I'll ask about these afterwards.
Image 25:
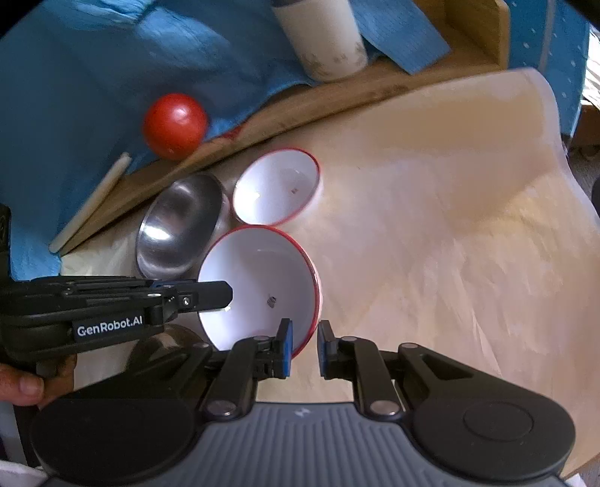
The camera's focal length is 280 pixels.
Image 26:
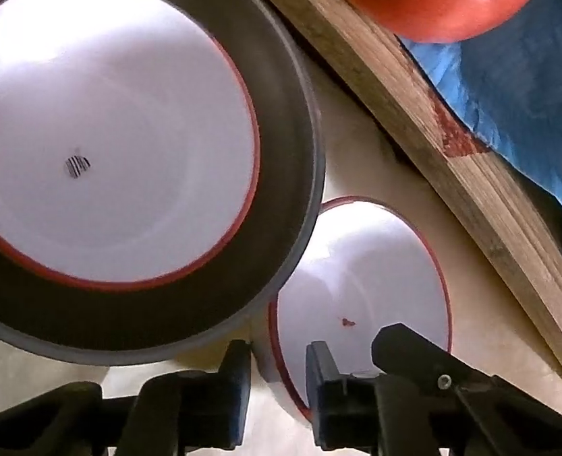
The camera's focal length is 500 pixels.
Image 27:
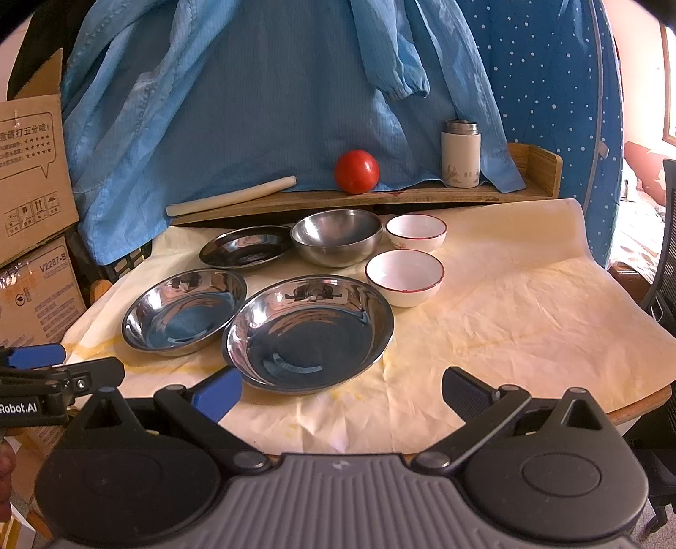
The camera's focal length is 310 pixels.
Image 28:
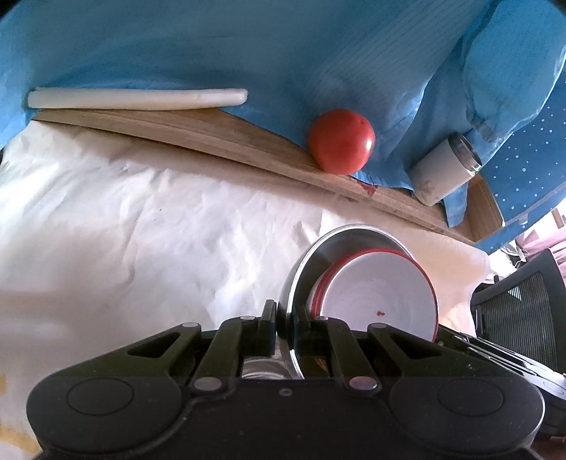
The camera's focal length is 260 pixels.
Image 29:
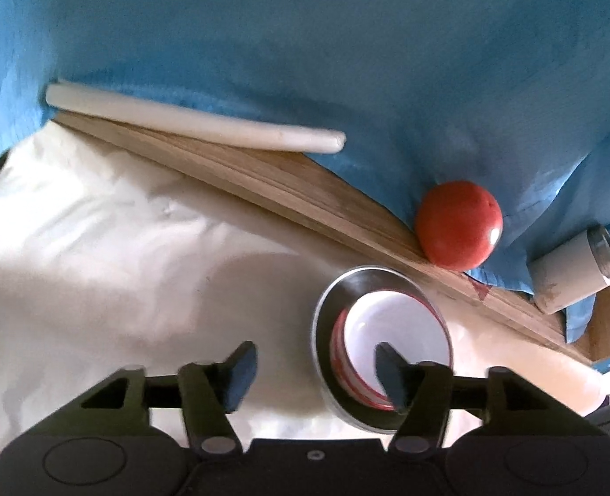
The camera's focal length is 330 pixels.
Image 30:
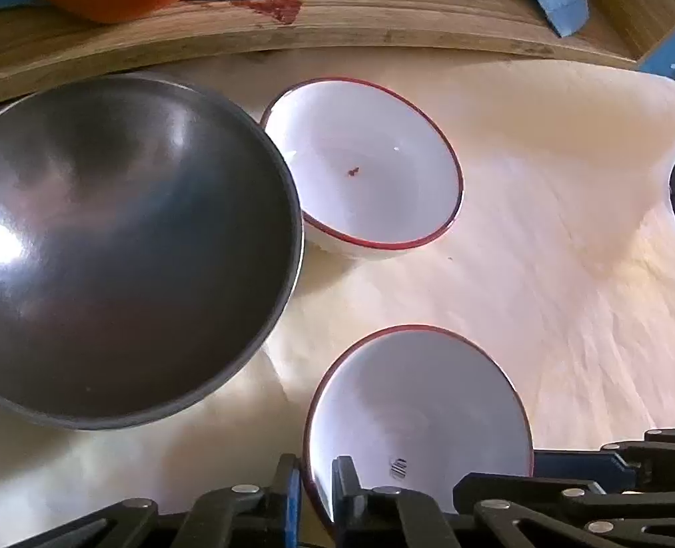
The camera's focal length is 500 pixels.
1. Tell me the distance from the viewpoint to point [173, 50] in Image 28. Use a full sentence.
The camera's distance to point [173, 50] in Image 28 comes out to 7.5 inches.
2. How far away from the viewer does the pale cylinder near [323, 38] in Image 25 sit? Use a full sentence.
The pale cylinder near [323, 38] in Image 25 is at a depth of 7.1 inches.
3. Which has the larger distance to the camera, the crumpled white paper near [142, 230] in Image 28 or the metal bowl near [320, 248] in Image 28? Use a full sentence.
Of the crumpled white paper near [142, 230] in Image 28 and the metal bowl near [320, 248] in Image 28, the one farther from the camera is the crumpled white paper.
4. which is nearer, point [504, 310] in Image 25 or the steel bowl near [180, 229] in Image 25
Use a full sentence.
Point [504, 310] in Image 25 and the steel bowl near [180, 229] in Image 25 differ in depth, and the closer of them is point [504, 310] in Image 25.
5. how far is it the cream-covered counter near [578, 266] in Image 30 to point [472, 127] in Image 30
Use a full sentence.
A string stretched from the cream-covered counter near [578, 266] in Image 30 to point [472, 127] in Image 30 would measure 3.9 inches.
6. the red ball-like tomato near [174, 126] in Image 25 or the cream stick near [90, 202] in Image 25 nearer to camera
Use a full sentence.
Measured from the camera, the closer of the red ball-like tomato near [174, 126] in Image 25 and the cream stick near [90, 202] in Image 25 is the red ball-like tomato.
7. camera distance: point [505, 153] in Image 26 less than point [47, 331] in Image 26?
No.
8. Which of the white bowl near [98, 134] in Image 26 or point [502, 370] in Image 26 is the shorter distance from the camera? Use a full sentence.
Between point [502, 370] in Image 26 and the white bowl near [98, 134] in Image 26, the nearer to the camera turns out to be the white bowl near [98, 134] in Image 26.
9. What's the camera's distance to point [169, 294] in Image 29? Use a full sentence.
In camera coordinates, point [169, 294] in Image 29 has a depth of 8.8 inches.
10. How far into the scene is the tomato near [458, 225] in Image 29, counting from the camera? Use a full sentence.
The distance from the camera to the tomato near [458, 225] in Image 29 is 8.6 inches.
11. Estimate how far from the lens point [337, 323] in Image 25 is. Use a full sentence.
The distance between the lens and point [337, 323] in Image 25 is 7.7 inches.
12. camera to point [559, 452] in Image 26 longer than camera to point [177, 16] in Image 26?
No.
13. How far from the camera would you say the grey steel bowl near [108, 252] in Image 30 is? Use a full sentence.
From the look of it, the grey steel bowl near [108, 252] in Image 30 is 6.3 inches from the camera.
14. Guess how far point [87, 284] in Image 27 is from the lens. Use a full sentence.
The z-distance from the camera to point [87, 284] in Image 27 is 15.4 inches.
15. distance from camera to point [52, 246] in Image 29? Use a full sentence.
The camera depth at point [52, 246] in Image 29 is 7.7 inches.
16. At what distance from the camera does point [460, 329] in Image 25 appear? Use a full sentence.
Point [460, 329] in Image 25 sits 6.1 inches from the camera.
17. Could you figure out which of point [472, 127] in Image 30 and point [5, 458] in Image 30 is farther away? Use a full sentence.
Measured from the camera, the farther of point [472, 127] in Image 30 and point [5, 458] in Image 30 is point [472, 127] in Image 30.
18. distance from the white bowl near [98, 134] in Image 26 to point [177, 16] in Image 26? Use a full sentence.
The distance of the white bowl near [98, 134] in Image 26 from point [177, 16] in Image 26 is about 1.7 inches.
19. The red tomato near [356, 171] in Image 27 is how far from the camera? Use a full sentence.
In camera coordinates, the red tomato near [356, 171] in Image 27 has a depth of 17.7 inches.
